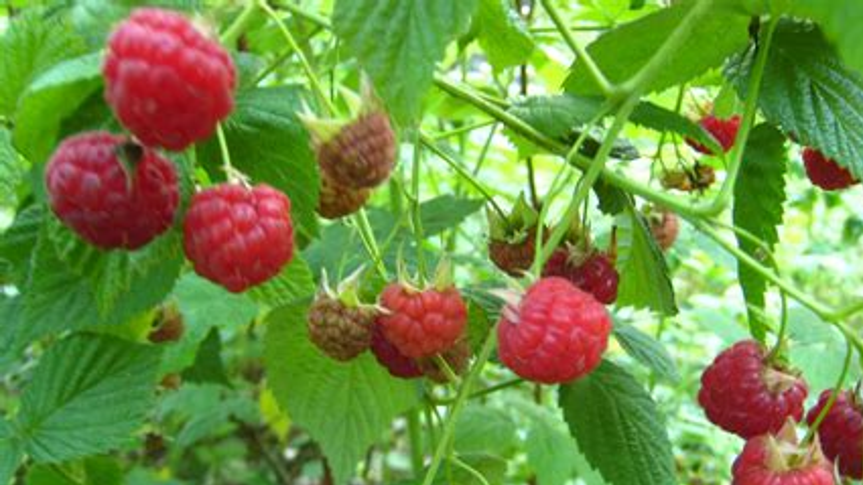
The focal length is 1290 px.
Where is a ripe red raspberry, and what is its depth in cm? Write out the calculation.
Position in the image: (167, 80)
Endpoints: (126, 19), (206, 136)
Apparent size = √((206 − 126)² + (136 − 19)²) = 142 px
Actual size ≈ 2.0 cm
Distance from the camera = focal length × actual size ÷ apparent size = 1290 × 2.0 ÷ 142 = 18.2 cm
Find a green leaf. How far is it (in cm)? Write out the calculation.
Position in the image: (760, 214)
Endpoints: (752, 333), (764, 124)
Apparent size = √((764 − 752)² + (333 − 124)²) = 209 px
Actual size ≈ 4.4 cm
Distance from the camera = focal length × actual size ÷ apparent size = 1290 × 4.4 ÷ 209 = 27.2 cm
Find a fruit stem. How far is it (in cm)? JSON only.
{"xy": [447, 435], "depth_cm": 22.9}
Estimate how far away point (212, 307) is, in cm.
35.5
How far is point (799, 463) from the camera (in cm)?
26.2
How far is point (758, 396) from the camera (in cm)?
26.3
